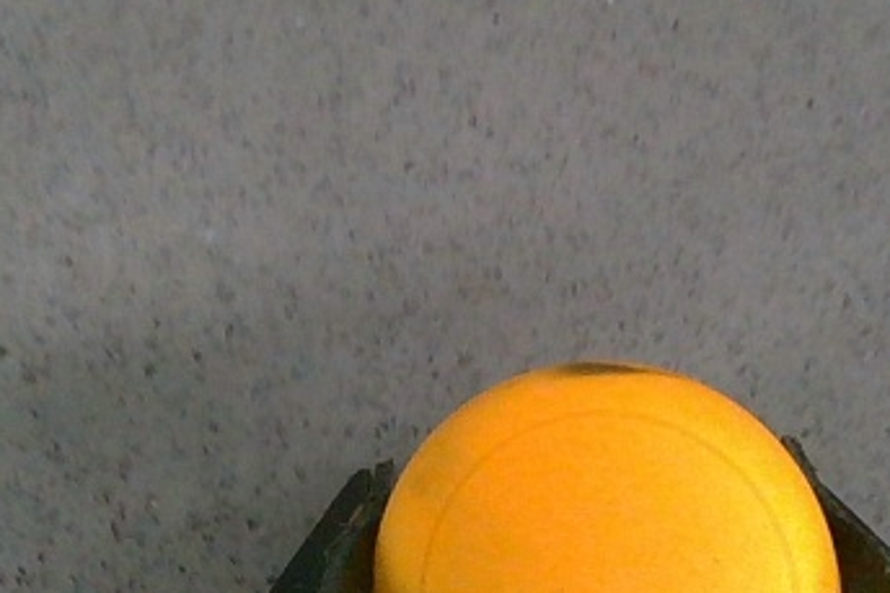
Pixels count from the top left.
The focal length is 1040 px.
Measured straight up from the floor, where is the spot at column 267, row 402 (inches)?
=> 0.0
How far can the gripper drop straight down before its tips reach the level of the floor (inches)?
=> 4.7
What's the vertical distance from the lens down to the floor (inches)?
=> 8.5
